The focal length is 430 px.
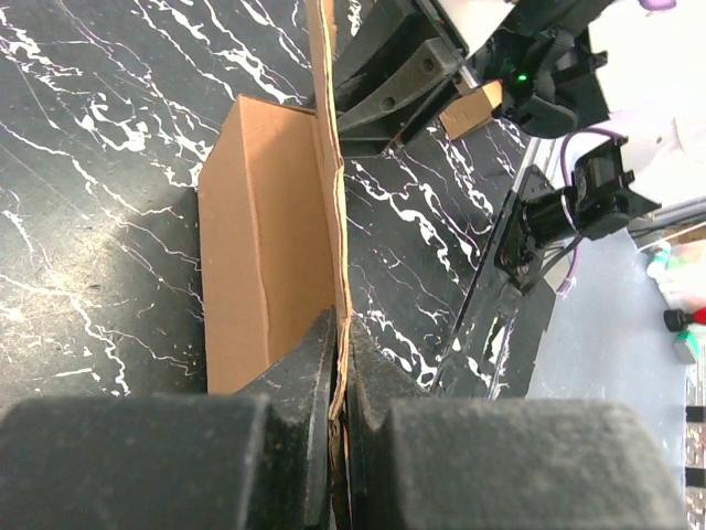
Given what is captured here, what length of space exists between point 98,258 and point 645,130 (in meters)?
0.509

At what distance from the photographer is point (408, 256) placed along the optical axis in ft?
1.391

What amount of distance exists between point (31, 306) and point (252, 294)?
136mm

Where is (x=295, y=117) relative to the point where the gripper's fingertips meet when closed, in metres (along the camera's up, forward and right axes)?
(0.100, 0.084, -0.025)

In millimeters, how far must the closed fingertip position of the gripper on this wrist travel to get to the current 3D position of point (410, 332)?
262

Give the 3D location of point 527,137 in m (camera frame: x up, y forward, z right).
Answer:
(0.192, 0.633, 0.269)

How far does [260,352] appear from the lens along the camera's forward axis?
0.196 meters

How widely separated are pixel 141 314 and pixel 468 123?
0.403 m

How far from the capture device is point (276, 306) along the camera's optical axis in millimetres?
197

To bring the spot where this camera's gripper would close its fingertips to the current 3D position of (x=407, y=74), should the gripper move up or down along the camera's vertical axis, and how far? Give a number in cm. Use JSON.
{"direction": "up", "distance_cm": 13.3}

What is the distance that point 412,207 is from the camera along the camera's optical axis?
17.56 inches

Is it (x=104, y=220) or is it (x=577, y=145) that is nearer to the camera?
(x=104, y=220)

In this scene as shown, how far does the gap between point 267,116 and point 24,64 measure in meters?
0.176

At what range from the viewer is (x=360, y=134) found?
0.291m

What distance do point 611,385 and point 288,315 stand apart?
57.3cm

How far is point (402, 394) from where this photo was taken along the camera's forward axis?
0.079 metres

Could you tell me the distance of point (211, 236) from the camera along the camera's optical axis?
10.59 inches

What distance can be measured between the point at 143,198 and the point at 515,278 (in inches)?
16.10

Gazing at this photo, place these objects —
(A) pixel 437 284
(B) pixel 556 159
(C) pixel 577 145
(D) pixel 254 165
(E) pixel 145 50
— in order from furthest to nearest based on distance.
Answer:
(C) pixel 577 145 → (B) pixel 556 159 → (A) pixel 437 284 → (E) pixel 145 50 → (D) pixel 254 165

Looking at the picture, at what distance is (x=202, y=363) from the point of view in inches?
11.26

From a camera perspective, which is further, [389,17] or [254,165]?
[389,17]

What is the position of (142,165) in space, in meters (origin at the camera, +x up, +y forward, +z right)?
(0.071, 0.297, -0.140)

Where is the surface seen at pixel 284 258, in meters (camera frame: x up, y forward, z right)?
(0.004, 0.203, -0.029)

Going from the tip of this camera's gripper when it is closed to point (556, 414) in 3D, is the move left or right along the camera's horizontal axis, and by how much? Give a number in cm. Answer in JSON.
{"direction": "right", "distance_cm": 1.8}

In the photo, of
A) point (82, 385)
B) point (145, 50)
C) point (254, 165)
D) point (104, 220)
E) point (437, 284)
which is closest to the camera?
point (254, 165)

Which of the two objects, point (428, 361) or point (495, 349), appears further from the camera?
point (495, 349)

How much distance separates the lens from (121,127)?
0.295 metres
